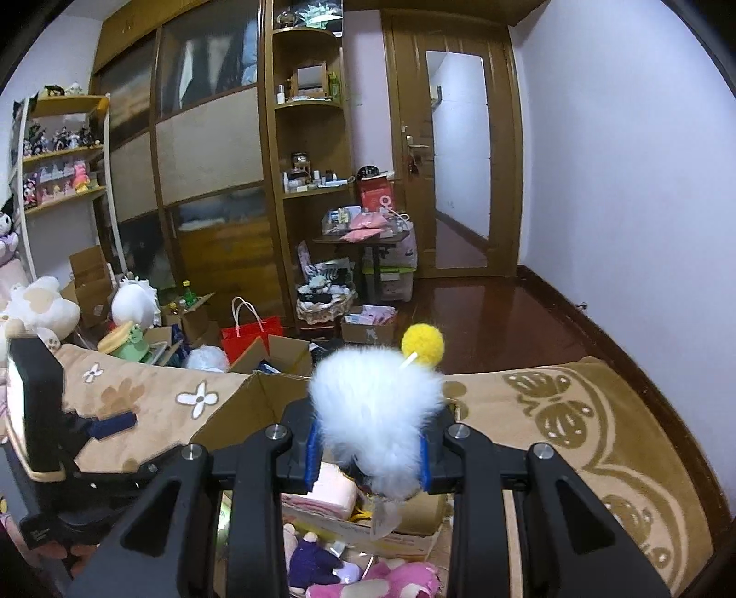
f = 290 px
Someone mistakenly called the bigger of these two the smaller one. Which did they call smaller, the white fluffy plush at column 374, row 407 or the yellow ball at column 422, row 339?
The white fluffy plush.
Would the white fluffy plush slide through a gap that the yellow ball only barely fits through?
No.
